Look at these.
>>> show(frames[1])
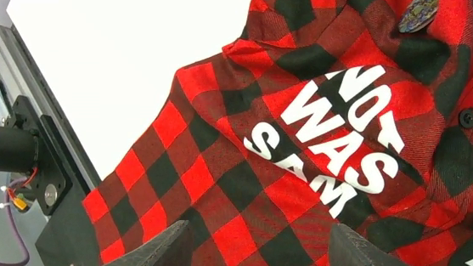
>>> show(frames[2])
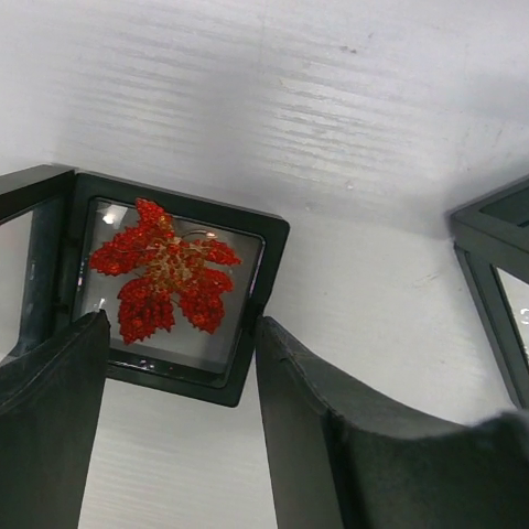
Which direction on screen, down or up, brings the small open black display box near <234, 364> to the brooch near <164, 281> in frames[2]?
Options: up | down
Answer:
up
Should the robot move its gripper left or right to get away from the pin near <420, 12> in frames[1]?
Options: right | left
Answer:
left
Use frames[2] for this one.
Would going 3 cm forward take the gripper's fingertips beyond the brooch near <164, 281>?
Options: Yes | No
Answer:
Yes
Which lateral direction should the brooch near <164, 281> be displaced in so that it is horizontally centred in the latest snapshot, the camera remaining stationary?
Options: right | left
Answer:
right
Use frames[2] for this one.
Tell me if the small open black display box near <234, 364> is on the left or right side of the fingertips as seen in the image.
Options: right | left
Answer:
right
